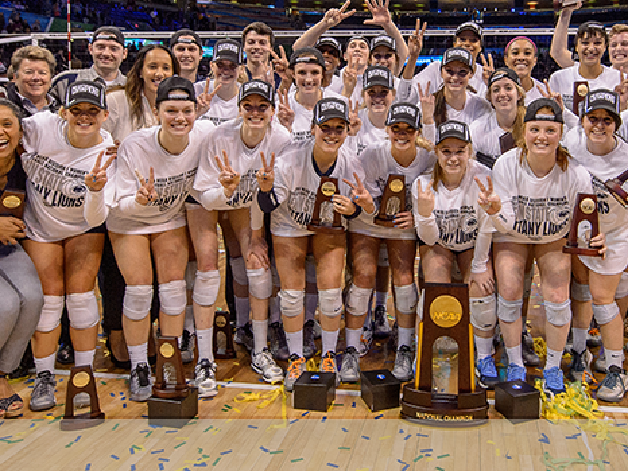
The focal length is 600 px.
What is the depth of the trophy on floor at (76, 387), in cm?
295.3
